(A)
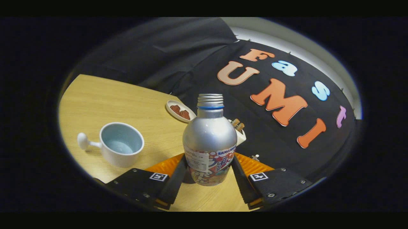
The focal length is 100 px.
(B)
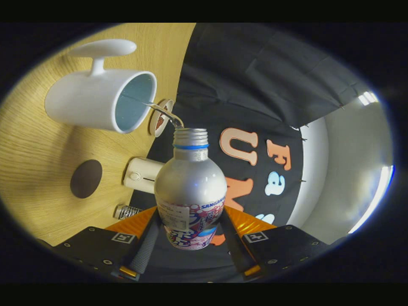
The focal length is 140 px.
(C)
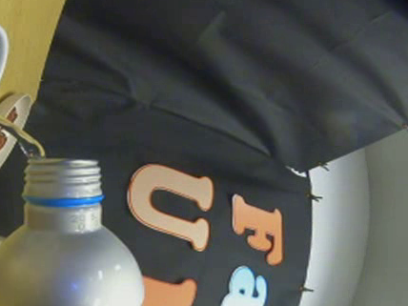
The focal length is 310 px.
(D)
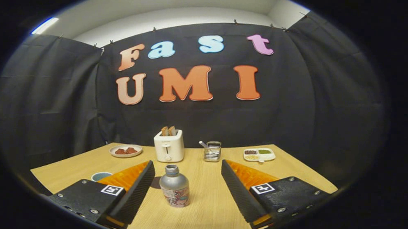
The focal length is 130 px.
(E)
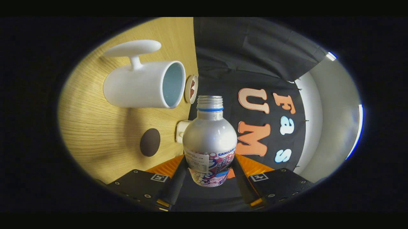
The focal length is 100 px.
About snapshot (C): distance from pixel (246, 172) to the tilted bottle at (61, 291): 1.125 metres.
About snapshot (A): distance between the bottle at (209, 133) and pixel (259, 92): 0.751 metres.
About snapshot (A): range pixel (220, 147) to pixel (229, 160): 0.031 metres.
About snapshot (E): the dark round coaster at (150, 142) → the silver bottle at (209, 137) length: 0.232 metres.
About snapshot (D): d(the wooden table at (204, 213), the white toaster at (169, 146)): 0.419 metres.
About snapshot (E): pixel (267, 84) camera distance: 0.854 metres.
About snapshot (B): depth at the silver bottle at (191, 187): 0.097 metres.
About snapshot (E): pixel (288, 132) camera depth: 0.781 metres.
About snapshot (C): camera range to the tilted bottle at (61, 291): 0.079 metres.
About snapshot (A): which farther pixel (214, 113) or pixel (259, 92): Pixel (259, 92).
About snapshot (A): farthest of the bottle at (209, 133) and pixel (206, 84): Pixel (206, 84).
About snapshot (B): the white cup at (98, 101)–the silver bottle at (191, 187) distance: 0.094 metres.
